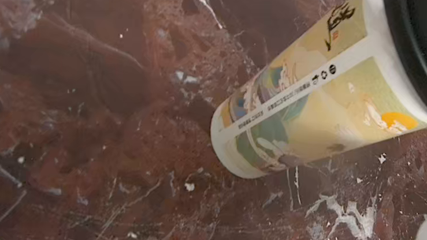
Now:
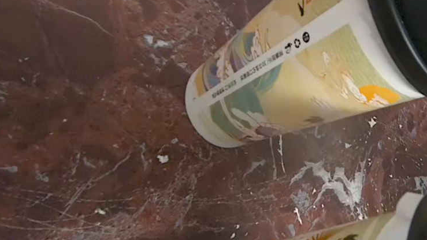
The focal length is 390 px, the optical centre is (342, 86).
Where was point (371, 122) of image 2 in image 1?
[381, 158]
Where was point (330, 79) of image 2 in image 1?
[354, 108]
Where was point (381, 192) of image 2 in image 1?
[392, 228]
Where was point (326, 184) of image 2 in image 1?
[340, 217]
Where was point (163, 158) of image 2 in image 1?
[190, 186]
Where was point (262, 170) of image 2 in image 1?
[279, 201]
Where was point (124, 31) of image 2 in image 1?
[158, 67]
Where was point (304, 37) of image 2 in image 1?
[330, 69]
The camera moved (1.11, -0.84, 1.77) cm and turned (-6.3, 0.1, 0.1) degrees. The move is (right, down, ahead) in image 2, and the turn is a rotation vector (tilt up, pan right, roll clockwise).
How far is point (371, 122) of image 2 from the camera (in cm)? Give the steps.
Same point in image 1: (381, 158)
Lens distortion: small, but non-square pixels can throw off triangulation
Depth by eye ~ 40.5 cm
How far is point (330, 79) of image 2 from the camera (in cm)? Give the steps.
Same point in image 1: (354, 108)
Lens distortion: small
Without the rotation = (354, 108) rotated by (6.3, -0.1, -0.1) degrees = (353, 65)
Parallax in x = 353 - 330 = 23 px
Pixels from centre = 353 - 342 = 11 px
Depth = (focal length * move right - pixels from centre * move ahead) / parallax = (390 * 1.11 - 11 * 1.77) / 23 = (432.9 - 19.47) / 23 = 413.43 / 23 = 18.0 cm
